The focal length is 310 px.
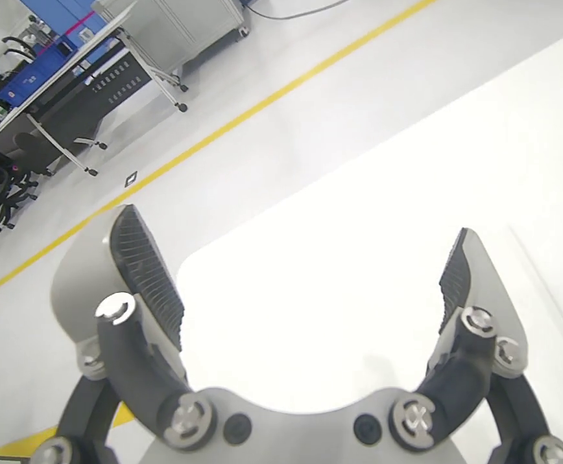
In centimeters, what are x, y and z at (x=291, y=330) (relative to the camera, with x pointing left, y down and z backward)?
(-1.1, 10.3, -33.0)

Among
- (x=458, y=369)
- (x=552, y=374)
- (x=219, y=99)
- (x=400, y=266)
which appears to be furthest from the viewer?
(x=219, y=99)

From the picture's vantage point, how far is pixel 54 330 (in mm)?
1968

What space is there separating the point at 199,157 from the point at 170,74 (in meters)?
1.28

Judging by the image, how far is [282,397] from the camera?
0.996 ft

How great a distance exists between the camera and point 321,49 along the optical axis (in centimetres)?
190.2

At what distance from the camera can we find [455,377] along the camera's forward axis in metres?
0.07

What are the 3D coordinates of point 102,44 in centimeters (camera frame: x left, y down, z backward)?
(135.0, -141.0, -231.6)

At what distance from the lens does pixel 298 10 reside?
2.33 m

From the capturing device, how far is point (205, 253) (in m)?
0.45

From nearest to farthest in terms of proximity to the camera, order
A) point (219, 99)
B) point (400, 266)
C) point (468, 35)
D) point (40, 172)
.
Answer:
point (400, 266) < point (468, 35) < point (219, 99) < point (40, 172)

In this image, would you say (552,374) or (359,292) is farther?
(359,292)

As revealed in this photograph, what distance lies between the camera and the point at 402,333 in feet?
0.89

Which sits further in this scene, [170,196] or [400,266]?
[170,196]

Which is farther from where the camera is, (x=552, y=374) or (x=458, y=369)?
(x=552, y=374)

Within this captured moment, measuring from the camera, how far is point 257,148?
5.816 ft

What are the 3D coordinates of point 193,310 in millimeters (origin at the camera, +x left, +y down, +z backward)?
(112, 100, -413)

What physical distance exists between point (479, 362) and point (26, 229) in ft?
12.84

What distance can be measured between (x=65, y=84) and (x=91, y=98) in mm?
194

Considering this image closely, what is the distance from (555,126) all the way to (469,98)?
0.328 feet

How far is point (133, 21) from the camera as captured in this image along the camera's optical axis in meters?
2.43

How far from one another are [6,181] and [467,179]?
451.7cm

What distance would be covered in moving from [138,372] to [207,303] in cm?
34.0
